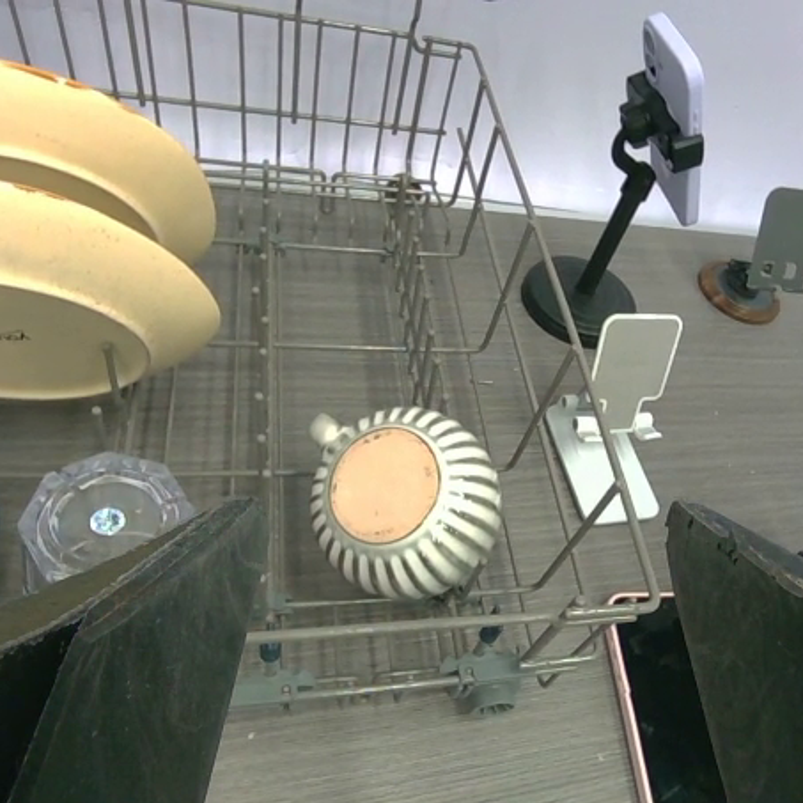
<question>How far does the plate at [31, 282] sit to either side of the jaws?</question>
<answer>Left by 19.0 cm</answer>
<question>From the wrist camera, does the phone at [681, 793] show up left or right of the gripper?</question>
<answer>Right</answer>
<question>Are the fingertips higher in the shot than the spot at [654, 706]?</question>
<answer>Yes</answer>
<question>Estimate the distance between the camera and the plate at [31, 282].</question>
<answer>Around 29.8 cm</answer>
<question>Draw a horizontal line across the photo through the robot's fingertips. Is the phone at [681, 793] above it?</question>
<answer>No</answer>
